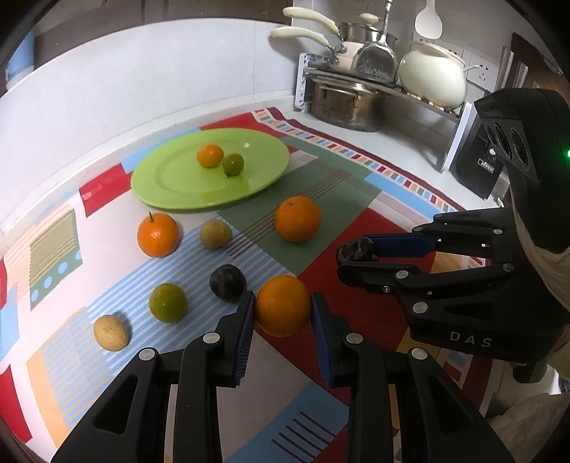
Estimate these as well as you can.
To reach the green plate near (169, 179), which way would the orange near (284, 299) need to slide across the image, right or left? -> left
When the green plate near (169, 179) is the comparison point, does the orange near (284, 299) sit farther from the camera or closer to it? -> closer
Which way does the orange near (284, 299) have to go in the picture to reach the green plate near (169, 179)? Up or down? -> up
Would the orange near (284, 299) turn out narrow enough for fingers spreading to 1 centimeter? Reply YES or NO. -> NO
